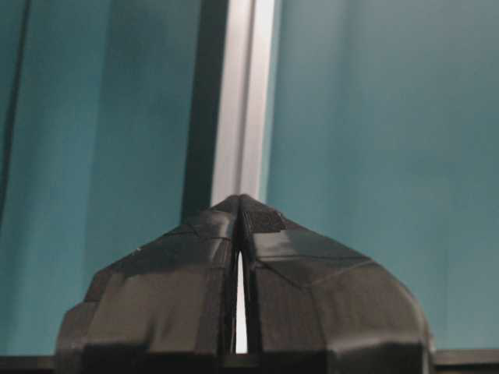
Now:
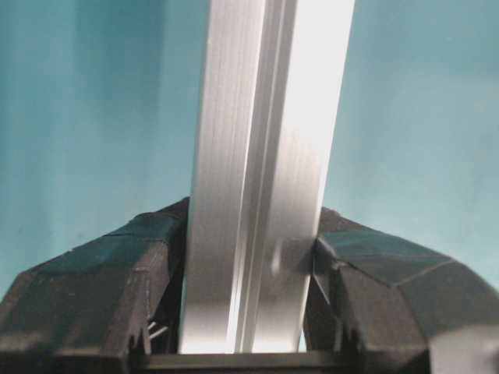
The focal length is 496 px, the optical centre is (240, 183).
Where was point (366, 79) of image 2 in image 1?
[326, 159]
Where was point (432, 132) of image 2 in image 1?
[390, 200]
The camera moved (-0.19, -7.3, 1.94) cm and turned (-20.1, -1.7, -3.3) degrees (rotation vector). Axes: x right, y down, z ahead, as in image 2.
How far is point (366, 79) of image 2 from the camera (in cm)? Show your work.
Same point in image 1: (326, 159)
Lens distortion: small
Without the rotation = (326, 159) rotated by (20.1, 1.7, 3.3) degrees = (356, -21)
Parallax in y = -21 − 79 = -100 px
Pixels from centre = -21 − 183 = -204 px
Depth = (focal length × move down − pixels from centre × move ahead) ÷ parallax = (496 × (-7.3) − (-204) × 1.94) ÷ (-100) = (-3620.8 − (-395.76)) ÷ (-100) = -3225.04 ÷ (-100) = 32.3 cm
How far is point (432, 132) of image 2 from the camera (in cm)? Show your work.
Same point in image 1: (390, 200)
Lens distortion: small
Without the rotation = (390, 200) rotated by (20.1, 1.7, 3.3) degrees = (418, 30)
Parallax in y = 30 − 132 = -102 px
Pixels from centre = 30 − 183 = -153 px
Depth = (focal length × move down − pixels from centre × move ahead) ÷ parallax = (496 × (-7.3) − (-153) × 1.94) ÷ (-102) = (-3620.8 − (-296.82)) ÷ (-102) = -3323.98 ÷ (-102) = 32.6 cm
